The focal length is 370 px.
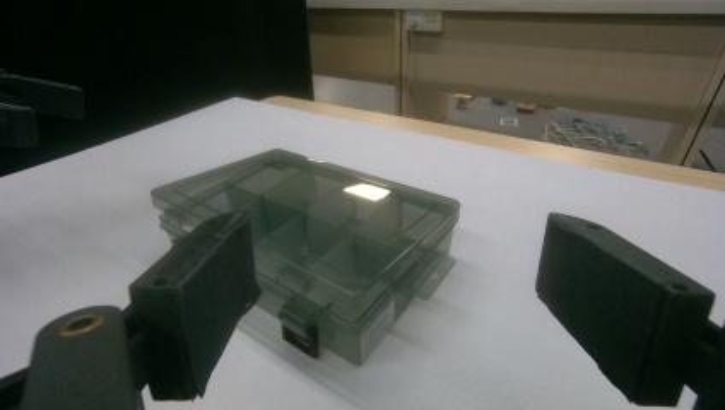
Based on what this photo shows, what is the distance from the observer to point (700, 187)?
0.387 metres

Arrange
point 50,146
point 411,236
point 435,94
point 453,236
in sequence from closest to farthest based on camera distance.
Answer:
point 411,236
point 453,236
point 50,146
point 435,94

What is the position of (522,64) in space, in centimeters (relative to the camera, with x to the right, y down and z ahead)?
(67.1, -59.2, 153.4)

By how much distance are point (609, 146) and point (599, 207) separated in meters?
1.907

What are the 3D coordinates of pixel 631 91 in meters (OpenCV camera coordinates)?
(1.014, -0.431, 1.377)

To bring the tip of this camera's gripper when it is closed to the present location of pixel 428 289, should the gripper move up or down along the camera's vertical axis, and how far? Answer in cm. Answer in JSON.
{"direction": "down", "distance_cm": 4.0}

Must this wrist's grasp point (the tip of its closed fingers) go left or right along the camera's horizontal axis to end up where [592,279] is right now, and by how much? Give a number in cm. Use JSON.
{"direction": "right", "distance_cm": 3.3}

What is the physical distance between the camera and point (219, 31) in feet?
2.630

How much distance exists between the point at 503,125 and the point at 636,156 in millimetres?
691

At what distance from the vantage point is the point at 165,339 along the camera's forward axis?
0.064 m

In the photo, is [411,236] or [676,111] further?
[676,111]

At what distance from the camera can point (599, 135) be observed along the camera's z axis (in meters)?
2.001

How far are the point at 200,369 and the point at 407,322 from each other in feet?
0.625

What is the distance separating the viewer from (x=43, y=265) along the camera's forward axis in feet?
1.020

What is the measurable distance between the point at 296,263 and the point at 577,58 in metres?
1.605

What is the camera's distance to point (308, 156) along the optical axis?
463 mm

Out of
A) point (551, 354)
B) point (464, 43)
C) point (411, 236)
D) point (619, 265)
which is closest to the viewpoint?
point (619, 265)

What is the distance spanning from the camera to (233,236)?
0.085 m

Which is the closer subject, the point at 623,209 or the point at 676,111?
the point at 623,209

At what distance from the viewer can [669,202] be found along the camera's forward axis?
0.339 meters

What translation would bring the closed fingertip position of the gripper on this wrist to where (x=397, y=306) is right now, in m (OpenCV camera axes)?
(0.013, 0.053, 0.115)

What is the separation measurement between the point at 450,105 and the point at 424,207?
241.1cm

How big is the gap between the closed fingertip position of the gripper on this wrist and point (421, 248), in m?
0.133

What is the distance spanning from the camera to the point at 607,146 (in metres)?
1.895

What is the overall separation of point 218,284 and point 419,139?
0.438m

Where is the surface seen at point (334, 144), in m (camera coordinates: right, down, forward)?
(-0.035, -0.082, 0.490)

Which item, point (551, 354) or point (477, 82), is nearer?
point (551, 354)
